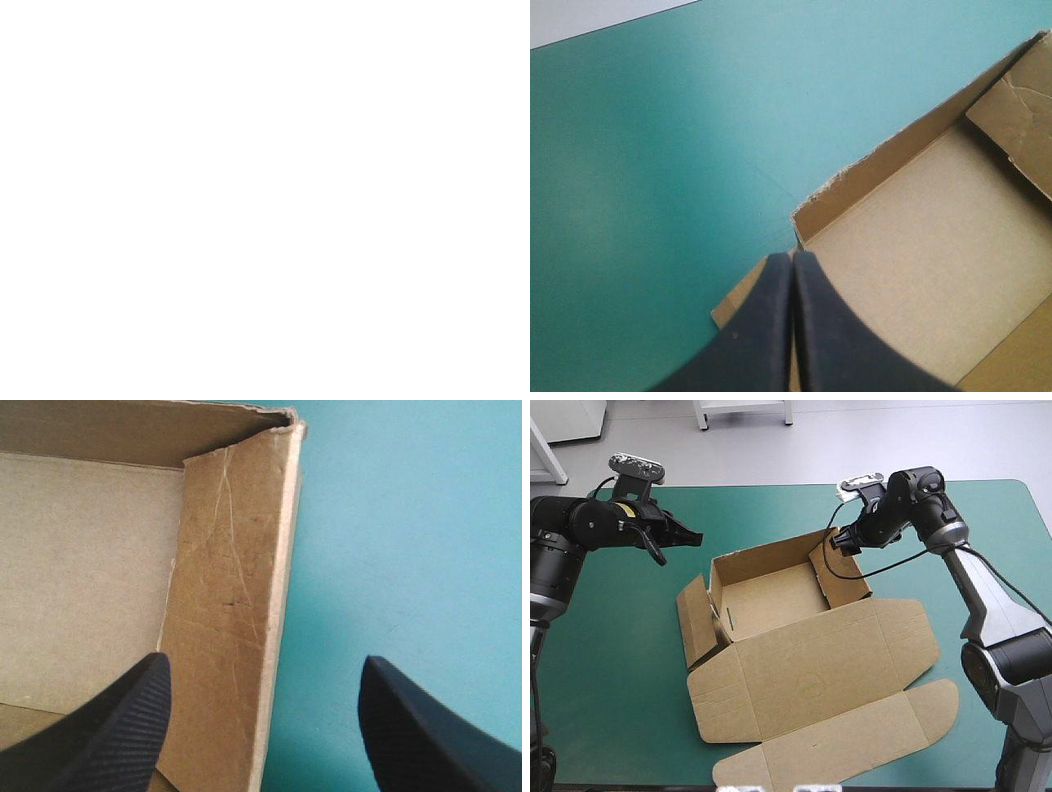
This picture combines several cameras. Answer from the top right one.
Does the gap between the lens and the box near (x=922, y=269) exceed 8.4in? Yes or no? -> yes
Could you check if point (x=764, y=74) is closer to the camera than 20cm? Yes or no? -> no
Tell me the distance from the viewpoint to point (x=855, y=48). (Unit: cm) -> 45.5cm
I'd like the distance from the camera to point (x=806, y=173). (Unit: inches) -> 16.1in
